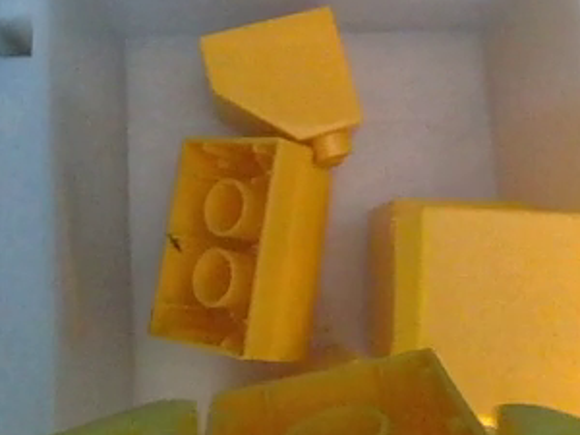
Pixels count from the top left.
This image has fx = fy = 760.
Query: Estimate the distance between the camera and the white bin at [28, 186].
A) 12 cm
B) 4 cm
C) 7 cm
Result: A
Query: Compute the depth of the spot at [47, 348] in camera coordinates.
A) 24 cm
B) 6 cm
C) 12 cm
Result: C
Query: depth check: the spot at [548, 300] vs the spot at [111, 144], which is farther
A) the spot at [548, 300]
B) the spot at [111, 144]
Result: B
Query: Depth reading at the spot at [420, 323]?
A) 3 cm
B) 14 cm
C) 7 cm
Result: B
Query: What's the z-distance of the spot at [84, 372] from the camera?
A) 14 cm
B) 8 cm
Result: A
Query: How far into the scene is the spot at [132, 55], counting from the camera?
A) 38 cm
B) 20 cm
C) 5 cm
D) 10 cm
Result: B
